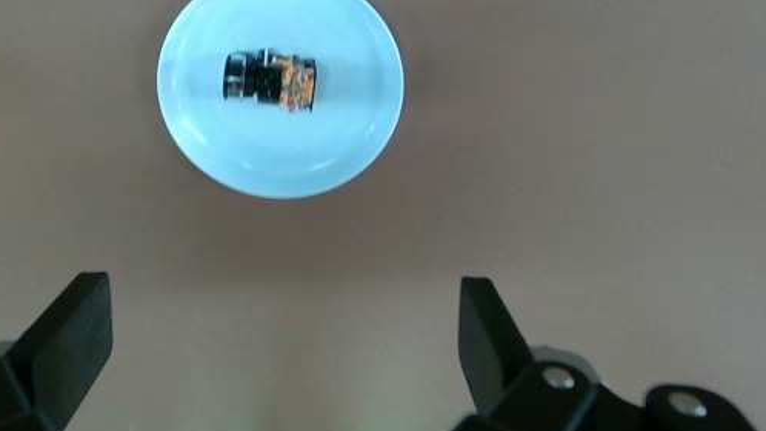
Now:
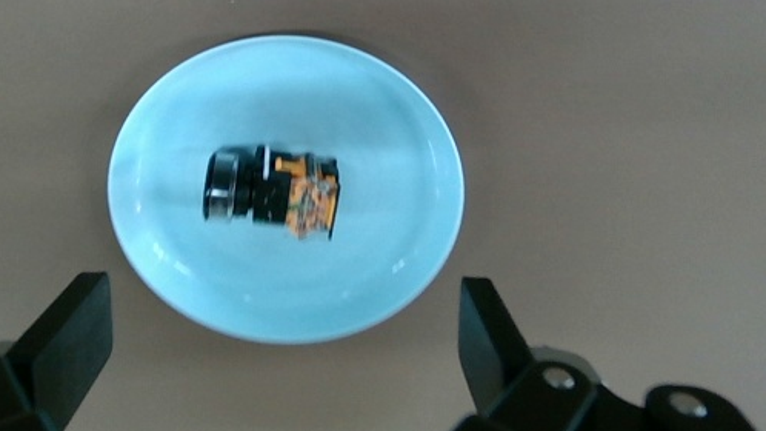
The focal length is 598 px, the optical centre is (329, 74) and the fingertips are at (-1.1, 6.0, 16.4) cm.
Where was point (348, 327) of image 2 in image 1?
[317, 188]
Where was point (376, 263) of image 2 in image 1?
[338, 141]
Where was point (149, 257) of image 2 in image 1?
[184, 132]
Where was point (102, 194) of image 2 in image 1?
[151, 89]
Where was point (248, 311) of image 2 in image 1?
[247, 174]
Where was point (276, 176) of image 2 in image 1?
[272, 66]
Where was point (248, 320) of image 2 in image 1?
[247, 180]
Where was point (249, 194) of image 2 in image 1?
[254, 80]
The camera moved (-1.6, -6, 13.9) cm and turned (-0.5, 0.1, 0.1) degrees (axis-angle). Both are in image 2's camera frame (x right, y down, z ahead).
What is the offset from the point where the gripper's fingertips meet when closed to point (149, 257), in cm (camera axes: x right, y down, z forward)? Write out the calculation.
Same point in image 1: (184, 132)
Lens distortion: small
Without the rotation = (184, 132) rotated by (0.5, -0.1, -0.1) degrees = (183, 127)
Shift in y = 127 − 257 = -130 px
Pixels from centre = 127 − 74 = 53 px
Depth = (focal length × move down − pixels from centre × move ahead) ÷ shift = (598 × (-6) − 53 × 13.9) ÷ (-130) = (-3588 − 736.7) ÷ (-130) = -4324.7 ÷ (-130) = 33.3 cm
Right of the camera = (x − centre x) × depth ÷ focal length = (149 − 329) × 33.3 ÷ 598 = -10.0 cm
Down from the camera = (y − centre y) × depth ÷ focal length = (257 − 74) × 33.3 ÷ 598 = 10.2 cm
From the fingertips = (right, down, depth) − fingertips = (-10.0, 10.2, 33.3) − (-1.1, 6.0, 16.4) = (-8.9, 4.2, 16.9) cm
If I closed now, would that point be between the fingertips? no
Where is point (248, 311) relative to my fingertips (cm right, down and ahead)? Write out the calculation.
Same point in image 1: (247, 174)
Lens distortion: small
Without the rotation = (247, 174) rotated by (0.5, -0.1, -0.1) degrees = (246, 169)
Shift in y = 169 − 311 = -142 px
Pixels from centre = 169 − 74 = 95 px
Depth = (focal length × move down − pixels from centre × move ahead) ÷ shift = (598 × (-6) − 95 × 13.9) ÷ (-142) = (-3588 − 1320.5) ÷ (-142) = -4908.5 ÷ (-142) = 34.6 cm
Right of the camera = (x − centre x) × depth ÷ focal length = (248 − 329) × 34.6 ÷ 598 = -4.7 cm
Down from the camera = (y − centre y) × depth ÷ focal length = (311 − 74) × 34.6 ÷ 598 = 13.7 cm
From the fingertips = (right, down, depth) − fingertips = (-4.7, 13.7, 34.6) − (-1.1, 6.0, 16.4) = (-3.6, 7.7, 18.2) cm
If I closed now, would that point be between the fingertips? no
